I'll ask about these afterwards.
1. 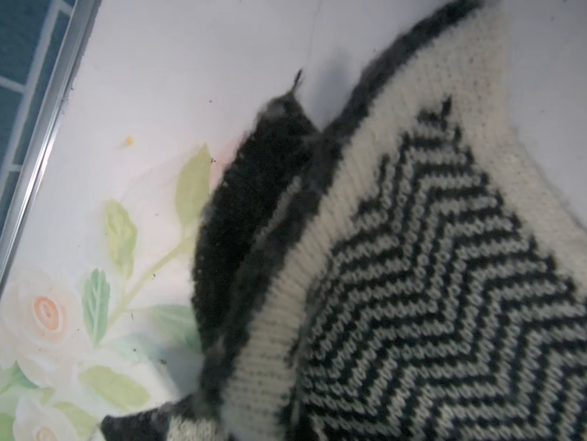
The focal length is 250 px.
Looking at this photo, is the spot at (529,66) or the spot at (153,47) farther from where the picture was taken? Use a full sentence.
Of the pair the spot at (529,66) and the spot at (153,47), the one farther out is the spot at (153,47).
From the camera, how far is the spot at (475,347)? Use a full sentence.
From the viewpoint of this photo, the spot at (475,347) is 9.5 cm away.
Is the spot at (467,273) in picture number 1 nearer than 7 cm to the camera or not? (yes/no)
no
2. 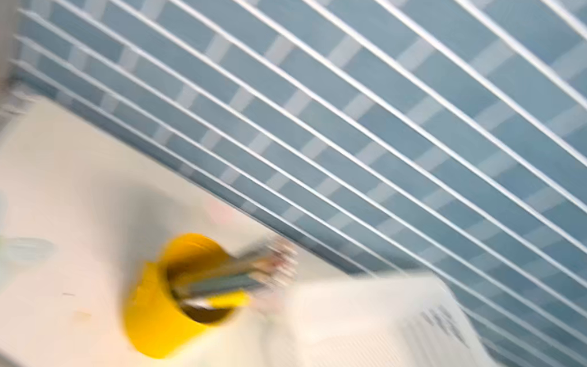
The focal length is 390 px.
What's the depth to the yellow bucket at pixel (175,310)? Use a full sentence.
The depth of the yellow bucket at pixel (175,310) is 34.8 cm.
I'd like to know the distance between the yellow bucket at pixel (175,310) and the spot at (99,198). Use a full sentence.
The yellow bucket at pixel (175,310) and the spot at (99,198) sit about 21.5 cm from each other.
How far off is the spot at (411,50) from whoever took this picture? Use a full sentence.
The spot at (411,50) has a depth from the camera of 47.5 cm.
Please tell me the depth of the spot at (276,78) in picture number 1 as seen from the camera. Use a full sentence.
Looking through the camera, the spot at (276,78) in picture number 1 is about 11.2 cm away.
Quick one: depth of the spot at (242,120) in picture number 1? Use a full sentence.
The camera sees the spot at (242,120) in picture number 1 at a depth of 11.6 cm.
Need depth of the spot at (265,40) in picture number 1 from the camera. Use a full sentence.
From where the picture was taken, the spot at (265,40) in picture number 1 is about 11.1 cm away.
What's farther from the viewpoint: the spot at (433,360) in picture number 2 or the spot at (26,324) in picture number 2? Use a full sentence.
When the spot at (433,360) in picture number 2 and the spot at (26,324) in picture number 2 are compared by camera distance, the farther is the spot at (433,360) in picture number 2.
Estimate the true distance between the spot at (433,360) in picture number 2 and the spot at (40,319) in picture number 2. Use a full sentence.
The spot at (433,360) in picture number 2 and the spot at (40,319) in picture number 2 sit about 55.7 cm from each other.
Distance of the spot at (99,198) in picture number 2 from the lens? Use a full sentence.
Measured from the camera, the spot at (99,198) in picture number 2 is 47.4 cm away.
